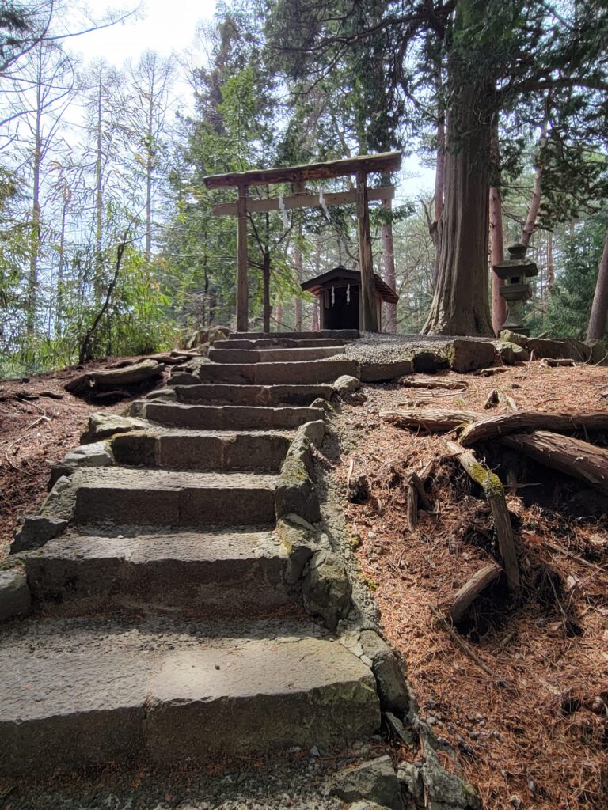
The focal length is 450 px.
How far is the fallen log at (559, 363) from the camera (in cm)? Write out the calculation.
Edge pixels: (539, 362), (574, 364)
True span ~ 36.2 cm
Span in pixels = sqrt((574 - 539)**2 + (364 - 362)**2) = 35 px
Depth = focal length * true span / span in pixels = 450 * 36.2 / 35 = 465.4 cm
